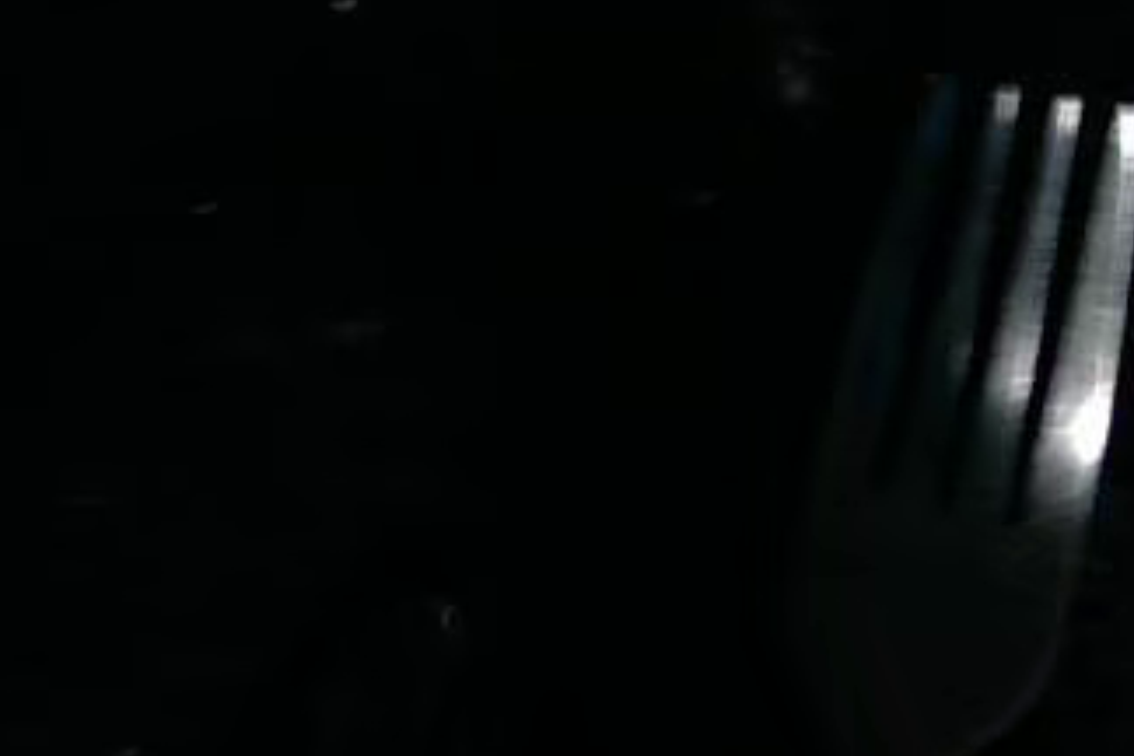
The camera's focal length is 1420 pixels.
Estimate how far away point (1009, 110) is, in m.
0.119
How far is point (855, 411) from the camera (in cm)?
11.3
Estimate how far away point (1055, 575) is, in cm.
10.7
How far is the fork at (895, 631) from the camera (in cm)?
10.5
